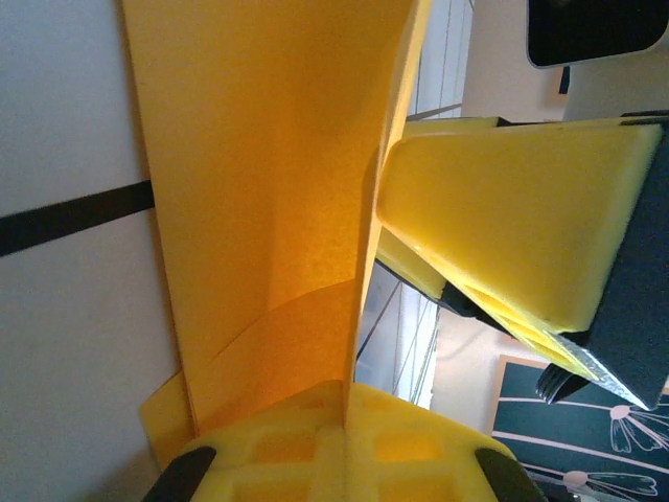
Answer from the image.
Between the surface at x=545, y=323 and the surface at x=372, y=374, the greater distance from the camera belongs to the surface at x=372, y=374.
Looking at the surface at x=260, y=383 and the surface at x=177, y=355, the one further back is the surface at x=260, y=383.
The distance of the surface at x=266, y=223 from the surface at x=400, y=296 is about 8 in.
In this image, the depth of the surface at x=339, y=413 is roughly 3 in.
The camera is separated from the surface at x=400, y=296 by 11 in.
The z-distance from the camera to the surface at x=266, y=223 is 3 in.
